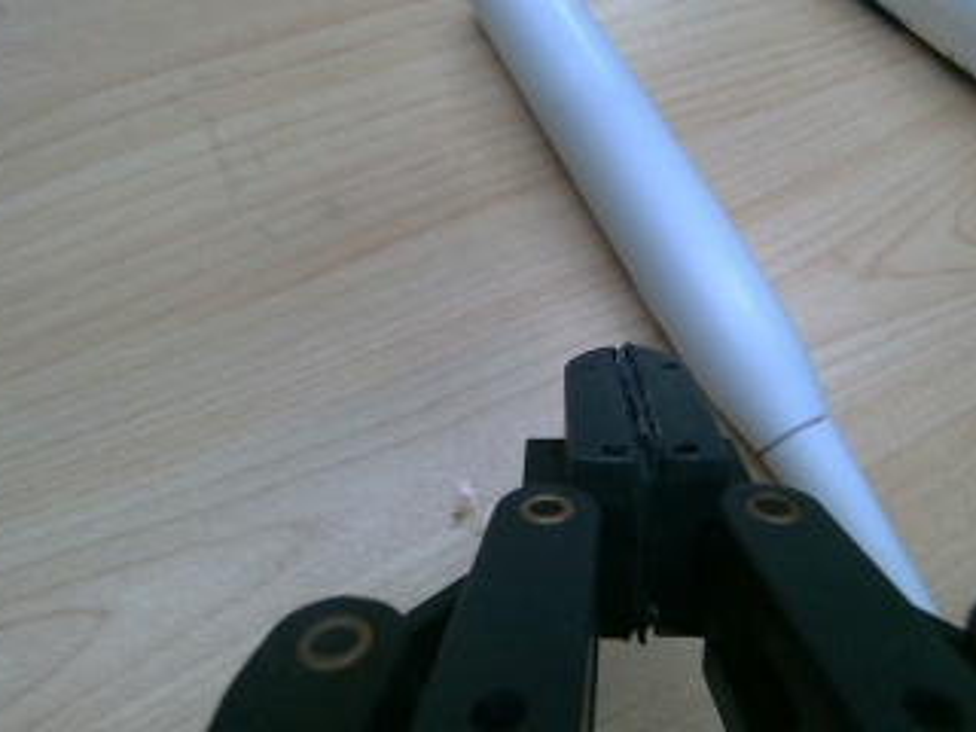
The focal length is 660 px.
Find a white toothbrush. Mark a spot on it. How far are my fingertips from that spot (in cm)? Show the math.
Where the fingertips would meet: pixel (608, 410), depth ≈ 11.4 cm
White toothbrush: pixel (669, 199), depth ≈ 14.3 cm
Ahead = object depth − fingertip depth = 14.3 − 11.4 = 2.9 cm
Right of the fingertips ≈ 1.6 cm
Down from the fingertips ≈ -4.3 cm
Total distance = √(ahead² + right² + down²) = √(2.9² + 1.6² + (-4.3)²) = 5.4 cm
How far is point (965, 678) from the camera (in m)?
0.049
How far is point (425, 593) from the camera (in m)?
0.127
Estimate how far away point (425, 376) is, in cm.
14.4
